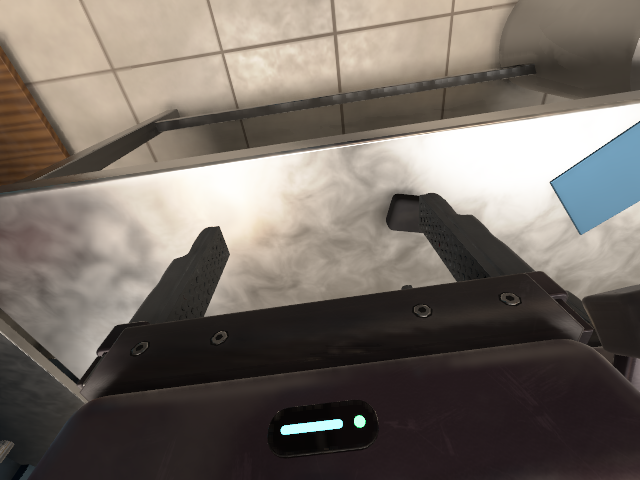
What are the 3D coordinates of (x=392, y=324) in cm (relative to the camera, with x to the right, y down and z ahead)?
(1.7, 2.0, 6.7)

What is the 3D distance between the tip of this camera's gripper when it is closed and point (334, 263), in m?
0.317

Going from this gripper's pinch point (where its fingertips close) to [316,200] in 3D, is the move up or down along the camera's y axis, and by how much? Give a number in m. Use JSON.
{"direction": "up", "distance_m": 0.048}

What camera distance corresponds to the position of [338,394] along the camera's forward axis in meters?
0.054

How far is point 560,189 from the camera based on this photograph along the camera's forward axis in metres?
0.411

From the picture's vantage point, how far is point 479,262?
0.101m

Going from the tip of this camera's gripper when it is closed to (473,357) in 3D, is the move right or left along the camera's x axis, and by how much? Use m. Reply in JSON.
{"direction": "right", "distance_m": 0.030}

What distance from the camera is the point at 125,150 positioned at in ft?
2.569

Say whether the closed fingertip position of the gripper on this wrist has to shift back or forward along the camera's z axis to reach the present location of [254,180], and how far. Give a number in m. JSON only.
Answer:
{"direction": "forward", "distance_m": 0.227}

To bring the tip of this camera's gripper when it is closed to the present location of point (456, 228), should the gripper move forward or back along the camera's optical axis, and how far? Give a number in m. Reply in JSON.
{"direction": "back", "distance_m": 0.042}

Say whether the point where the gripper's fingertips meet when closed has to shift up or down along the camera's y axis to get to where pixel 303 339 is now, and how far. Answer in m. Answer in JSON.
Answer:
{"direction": "down", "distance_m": 0.031}

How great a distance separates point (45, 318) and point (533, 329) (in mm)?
726

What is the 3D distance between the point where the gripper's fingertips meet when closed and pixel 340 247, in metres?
0.298

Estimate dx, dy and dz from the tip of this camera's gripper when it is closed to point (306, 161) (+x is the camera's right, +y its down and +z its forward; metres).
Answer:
(-0.018, -0.095, 0.214)

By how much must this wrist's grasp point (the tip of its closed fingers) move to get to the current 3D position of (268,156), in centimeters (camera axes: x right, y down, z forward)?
(-6.7, -10.0, 21.0)

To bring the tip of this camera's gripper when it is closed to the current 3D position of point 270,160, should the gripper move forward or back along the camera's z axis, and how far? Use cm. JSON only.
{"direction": "forward", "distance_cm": 21.2}

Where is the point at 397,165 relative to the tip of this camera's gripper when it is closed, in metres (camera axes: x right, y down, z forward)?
(0.104, -0.092, 0.222)

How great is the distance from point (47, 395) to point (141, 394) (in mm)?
1444

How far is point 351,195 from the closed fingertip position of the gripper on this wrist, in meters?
0.255

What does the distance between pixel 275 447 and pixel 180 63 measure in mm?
1281
